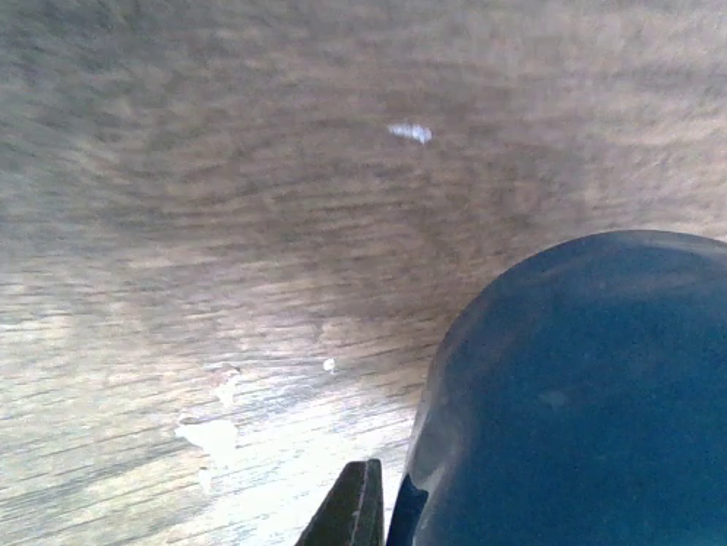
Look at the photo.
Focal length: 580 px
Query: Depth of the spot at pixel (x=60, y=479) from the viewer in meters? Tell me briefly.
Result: The range from the camera to the spot at pixel (x=60, y=479) is 0.133m.
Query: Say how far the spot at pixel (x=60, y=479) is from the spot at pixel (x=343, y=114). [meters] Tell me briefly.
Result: The Euclidean distance from the spot at pixel (x=60, y=479) to the spot at pixel (x=343, y=114) measures 0.104m.
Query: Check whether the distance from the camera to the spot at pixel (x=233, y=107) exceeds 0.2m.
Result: no
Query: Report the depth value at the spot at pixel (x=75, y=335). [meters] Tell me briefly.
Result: The z-distance from the camera to the spot at pixel (x=75, y=335) is 0.127m.
